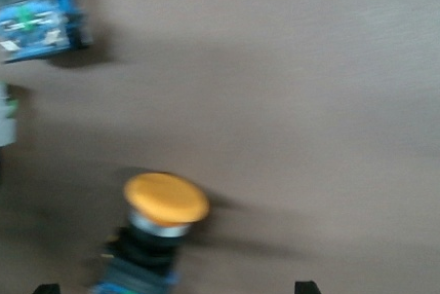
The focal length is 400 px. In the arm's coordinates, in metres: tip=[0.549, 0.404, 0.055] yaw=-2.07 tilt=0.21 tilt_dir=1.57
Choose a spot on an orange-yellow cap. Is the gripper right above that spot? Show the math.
Orange-yellow cap: pixel (166, 197)
Spot straight below the gripper: (202, 232)
Gap right in the picture ≈ -0.013 m
Gap up in the picture ≈ 0.027 m
Picture right, in the arm's axes = (cos(yaw), sin(yaw)) = (cos(-2.07), sin(-2.07)) = (-0.479, -0.878)
Picture up, in the arm's axes = (-sin(yaw), cos(yaw)) = (0.878, -0.479)
Move = gap right × picture right + gap up × picture up = -0.013 × (-0.479, -0.878) + 0.027 × (0.878, -0.479) = (0.030, -0.002) m
Target = tip + move = (0.549, 0.404) + (0.030, -0.002) = (0.579, 0.402) m
Distance to move = √(0.030² + (-0.002)²) = 0.030 m
Lined up (within 0.02 m)? 0.030 ≥ 0.02, so no
